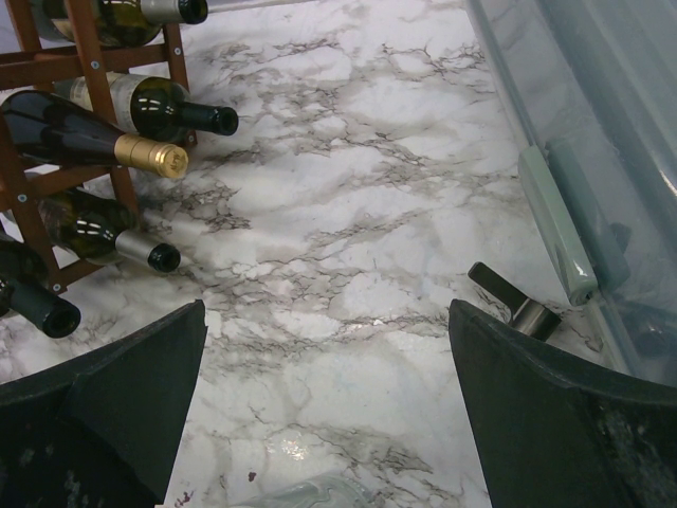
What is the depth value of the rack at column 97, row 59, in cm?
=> 42.2 centimetres
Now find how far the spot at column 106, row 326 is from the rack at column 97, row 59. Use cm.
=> 31.3 centimetres
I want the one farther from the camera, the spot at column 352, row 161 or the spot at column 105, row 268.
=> the spot at column 105, row 268
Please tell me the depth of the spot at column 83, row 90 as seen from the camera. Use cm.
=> 44.1 centimetres
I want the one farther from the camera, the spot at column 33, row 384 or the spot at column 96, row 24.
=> the spot at column 96, row 24
